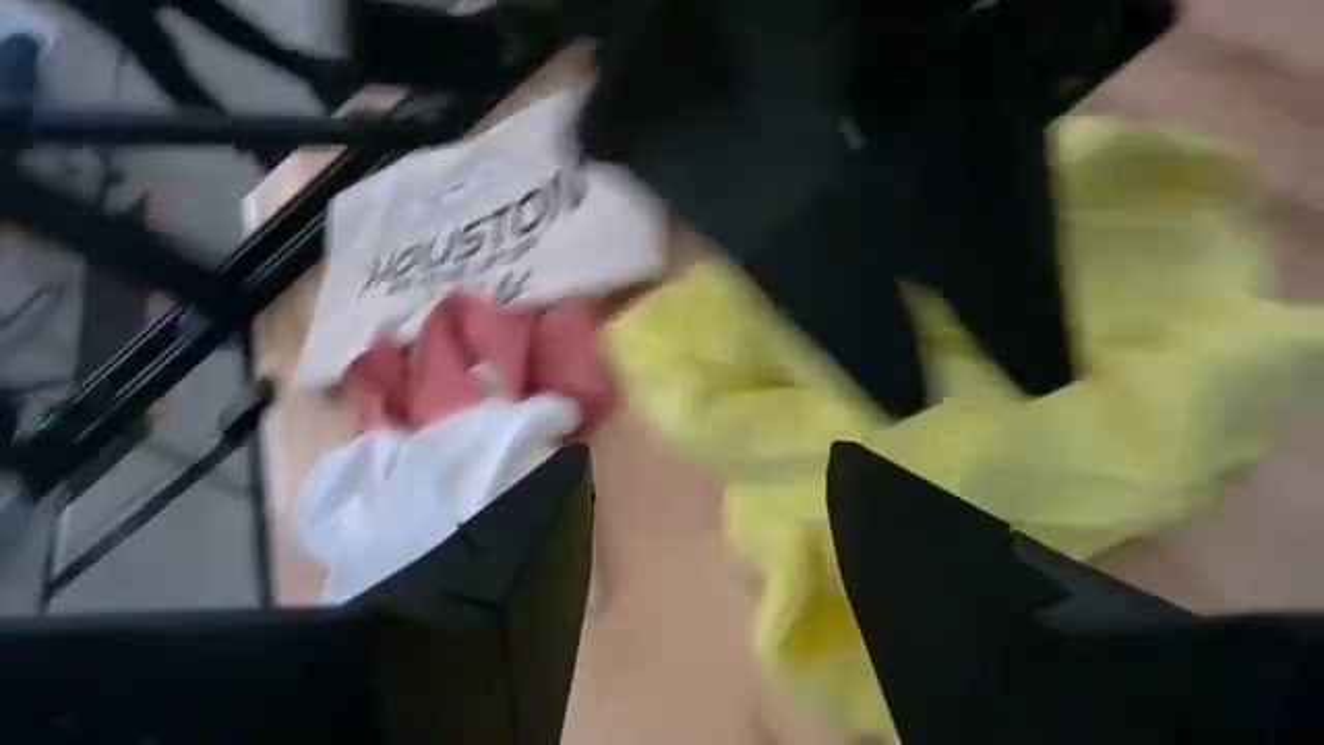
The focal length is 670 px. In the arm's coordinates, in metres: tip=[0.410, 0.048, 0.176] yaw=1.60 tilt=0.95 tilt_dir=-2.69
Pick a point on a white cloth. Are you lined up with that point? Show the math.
White cloth: at (398, 487)
Spot straight below the gripper: (931, 613)
Error right in the picture ≈ -0.217 m
Error up in the picture ≈ 0.061 m
Picture right, in the arm's axes = (cos(yaw), sin(yaw)) = (cos(1.60), sin(1.60)) = (-0.029, 1.000)
Picture up, in the arm's axes = (-sin(yaw), cos(yaw)) = (-1.000, -0.029)
Move = error right × picture right + error up × picture up = -0.217 × (-0.029, 1.000) + 0.061 × (-1.000, -0.029) = (-0.055, -0.219) m
Target = tip + move = (0.410, 0.048) + (-0.055, -0.219) = (0.355, -0.171) m
Distance to move = √((-0.055)² + (-0.219)²) = 0.226 m
Lined up (within 0.02 m)? 0.226 ≥ 0.02, so no
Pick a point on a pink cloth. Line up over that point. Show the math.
Pink cloth: at (518, 348)
Spot straight below the gripper: (931, 613)
Error right in the picture ≈ -0.178 m
Error up in the picture ≈ 0.140 m
Picture right, in the arm's axes = (cos(yaw), sin(yaw)) = (cos(1.60), sin(1.60)) = (-0.029, 1.000)
Picture up, in the arm's axes = (-sin(yaw), cos(yaw)) = (-1.000, -0.029)
Move = error right × picture right + error up × picture up = -0.178 × (-0.029, 1.000) + 0.140 × (-1.000, -0.029) = (-0.135, -0.182) m
Target = tip + move = (0.410, 0.048) + (-0.135, -0.182) = (0.275, -0.134) m
Distance to move = √((-0.135)² + (-0.182)²) = 0.227 m
Already lined up (within 0.02 m)? 0.227 ≥ 0.02, so no
